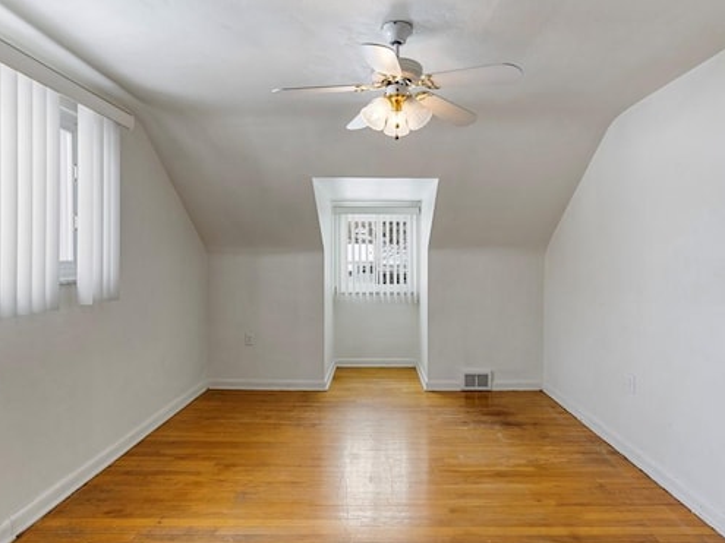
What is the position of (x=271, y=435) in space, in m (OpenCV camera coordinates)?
(-0.64, 1.16, 3.32)

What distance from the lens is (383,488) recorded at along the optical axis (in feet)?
8.28

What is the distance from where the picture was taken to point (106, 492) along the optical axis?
256 cm

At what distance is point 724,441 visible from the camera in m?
2.06

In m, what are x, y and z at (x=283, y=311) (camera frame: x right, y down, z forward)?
(-0.75, 0.38, 4.44)

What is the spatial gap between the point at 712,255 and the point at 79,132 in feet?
11.1

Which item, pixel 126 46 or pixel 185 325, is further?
pixel 185 325

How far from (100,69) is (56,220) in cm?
83

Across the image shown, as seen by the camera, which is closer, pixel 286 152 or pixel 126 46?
pixel 126 46

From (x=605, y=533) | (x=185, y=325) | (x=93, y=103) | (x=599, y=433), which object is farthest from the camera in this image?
(x=185, y=325)

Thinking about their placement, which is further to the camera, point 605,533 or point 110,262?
point 110,262

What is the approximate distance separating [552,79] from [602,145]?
3.42ft

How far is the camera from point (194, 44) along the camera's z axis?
215 cm

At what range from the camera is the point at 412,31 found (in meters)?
1.95

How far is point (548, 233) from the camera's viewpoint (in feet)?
13.5

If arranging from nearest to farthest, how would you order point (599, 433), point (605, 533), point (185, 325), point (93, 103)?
point (605, 533), point (93, 103), point (599, 433), point (185, 325)

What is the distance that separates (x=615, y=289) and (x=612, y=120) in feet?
3.75

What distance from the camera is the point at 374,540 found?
2072 mm

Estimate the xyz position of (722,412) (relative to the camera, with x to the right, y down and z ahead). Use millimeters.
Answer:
(1683, 656, 2075)

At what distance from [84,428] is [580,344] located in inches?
135

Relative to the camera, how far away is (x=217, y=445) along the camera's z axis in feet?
10.4

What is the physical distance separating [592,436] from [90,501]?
3.11 meters

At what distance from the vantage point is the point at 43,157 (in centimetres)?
227
